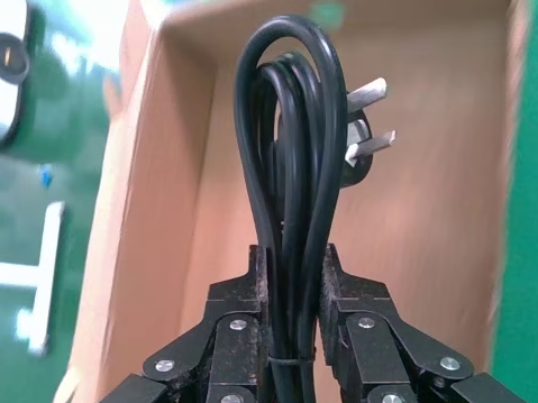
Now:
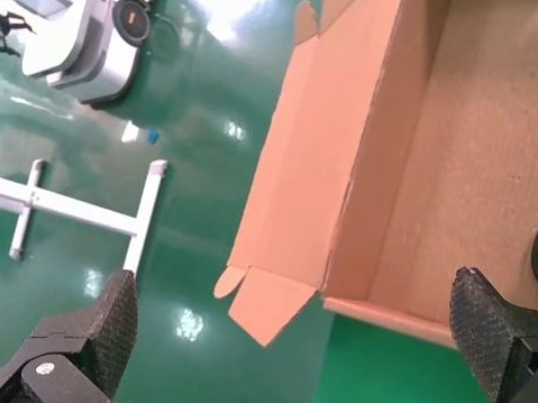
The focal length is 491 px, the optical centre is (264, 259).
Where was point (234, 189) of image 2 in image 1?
hidden
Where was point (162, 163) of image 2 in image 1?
[59, 206]
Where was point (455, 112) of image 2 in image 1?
[228, 216]
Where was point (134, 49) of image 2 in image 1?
[15, 88]
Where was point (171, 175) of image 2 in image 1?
[70, 219]
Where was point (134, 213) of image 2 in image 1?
[36, 263]
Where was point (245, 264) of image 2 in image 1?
[83, 368]
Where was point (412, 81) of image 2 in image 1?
[178, 188]
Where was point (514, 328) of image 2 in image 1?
on the gripper
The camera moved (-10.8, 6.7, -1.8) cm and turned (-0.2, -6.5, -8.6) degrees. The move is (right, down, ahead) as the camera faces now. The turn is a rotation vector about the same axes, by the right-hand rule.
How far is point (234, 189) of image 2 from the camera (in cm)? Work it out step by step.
Same point in image 1: hidden, so can't triangulate
Depth ≈ 162.3 cm
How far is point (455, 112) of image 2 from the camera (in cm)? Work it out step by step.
Same point in image 1: (228, 216)
Lens distortion: small
Corrected for the turn = (228, 216) rotated by (0.2, 6.5, 8.6) degrees = (291, 214)
Shift in x = 291 - 455 = -164 px
Pixels from centre = 291 - 264 = 27 px
Depth = (focal length · move right - pixels from centre · move ahead) / shift = (491 · (-10.8) - 27 · (-1.8)) / (-164) = (-5302.8 - (-48.6)) / (-164) = -5254.2 / (-164) = 32.0 cm
